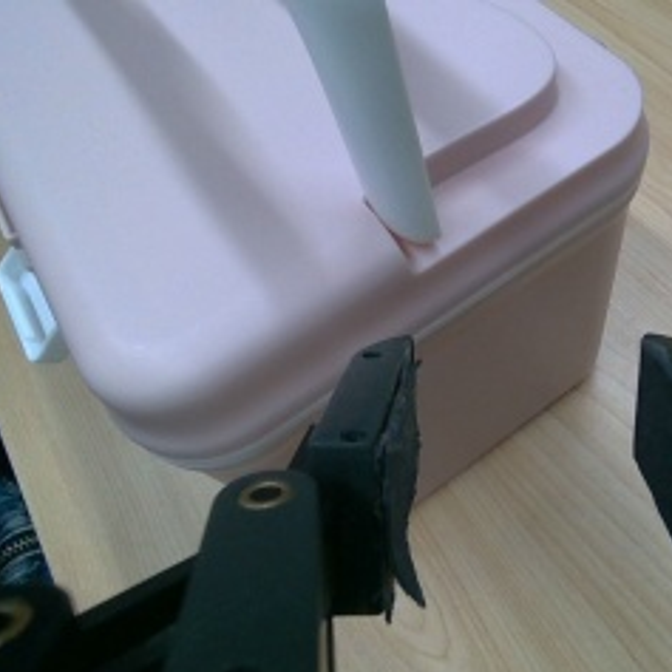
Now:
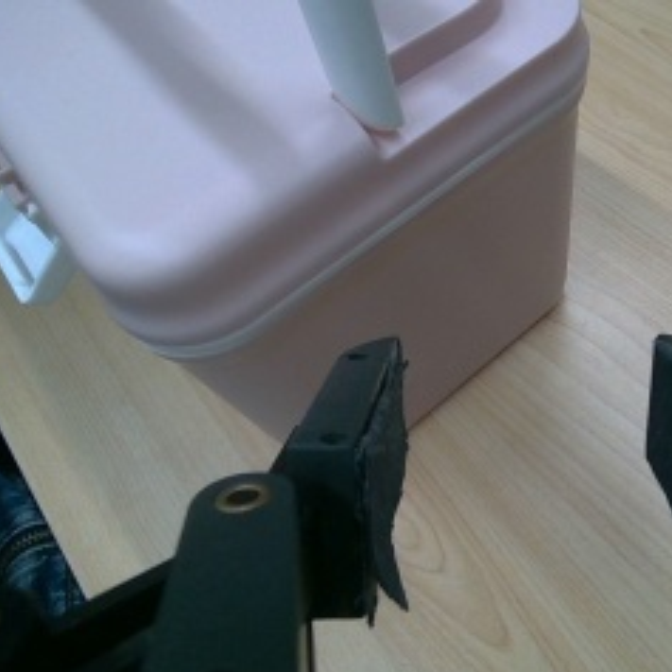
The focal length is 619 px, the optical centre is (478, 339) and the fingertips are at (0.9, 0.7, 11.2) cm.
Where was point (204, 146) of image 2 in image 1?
[223, 250]
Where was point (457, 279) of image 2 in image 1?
[485, 368]
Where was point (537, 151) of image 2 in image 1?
[581, 252]
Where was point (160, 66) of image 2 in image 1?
[185, 149]
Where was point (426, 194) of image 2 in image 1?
[458, 302]
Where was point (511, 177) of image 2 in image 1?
[552, 276]
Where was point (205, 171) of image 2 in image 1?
[222, 284]
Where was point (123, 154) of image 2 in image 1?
[138, 251]
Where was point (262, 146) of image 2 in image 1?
[285, 254]
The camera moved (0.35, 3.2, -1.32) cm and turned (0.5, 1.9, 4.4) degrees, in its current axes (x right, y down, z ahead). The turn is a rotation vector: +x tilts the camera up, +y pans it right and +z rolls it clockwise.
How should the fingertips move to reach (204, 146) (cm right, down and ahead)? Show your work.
Same point in image 1: (223, 250)
Lens distortion: small
With the camera's turn undone = (223, 250) rotated by (-0.5, -1.9, -4.4) degrees = (193, 275)
Disparity in y = 275 - 146 = 129 px
Pixels from centre = 275 - 339 = -64 px
Depth = (focal length × move down - pixels from centre × move ahead) / disparity = (619 × 3.2 - (-64) × (-1.32)) / 129 = (1980.8 - 84.48) / 129 = 1896.32 / 129 = 14.7 cm
Right of the camera = (x - centre x) × depth / focal length = (204 - 478) × 14.7 / 619 = -6.5 cm
Down from the camera = (y - centre y) × depth / focal length = (146 - 339) × 14.7 / 619 = -4.6 cm
Offset = (right, down, depth) - fingertips = (-6.5, -4.6, 14.7) - (0.9, 0.7, 11.2) = (-7.4, -5.3, 3.5) cm
Between the fingers? no
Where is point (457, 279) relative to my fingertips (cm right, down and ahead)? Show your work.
Same point in image 1: (485, 368)
Lens distortion: small
With the camera's turn undone = (485, 368) rotated by (-0.5, -1.9, -4.4) degrees = (467, 374)
Disparity in y = 374 - 279 = 95 px
Pixels from centre = 374 - 339 = 35 px
Depth = (focal length × move down - pixels from centre × move ahead) / disparity = (619 × 3.2 - 35 × (-1.32)) / 95 = (1980.8 - (-46.2)) / 95 = 2027 / 95 = 21.3 cm
Right of the camera = (x - centre x) × depth / focal length = (457 - 478) × 21.3 / 619 = -0.7 cm
Down from the camera = (y - centre y) × depth / focal length = (279 - 339) × 21.3 / 619 = -2.1 cm
Offset = (right, down, depth) - fingertips = (-0.7, -2.1, 21.3) - (0.9, 0.7, 11.2) = (-1.6, -2.8, 10.1) cm
Between the fingers? no
